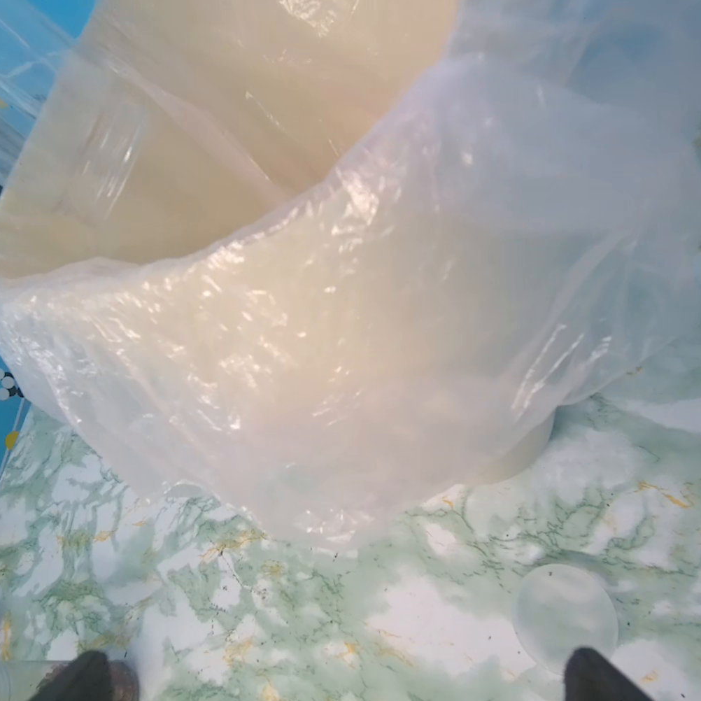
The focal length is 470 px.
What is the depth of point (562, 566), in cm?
28.3
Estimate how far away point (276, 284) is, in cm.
10.5
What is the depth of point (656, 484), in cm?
27.7
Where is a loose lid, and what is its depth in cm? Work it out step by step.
Position in the image: (565, 615)
Opposite edges: (515, 633), (609, 596)
Span in pixels = √((609 − 515)² + (633 − 596)²) = 101 px
Real span ≈ 5.6 cm
Distance = focal length × real span / span in pixels = 470 × 5.6 / 101 = 26.1 cm
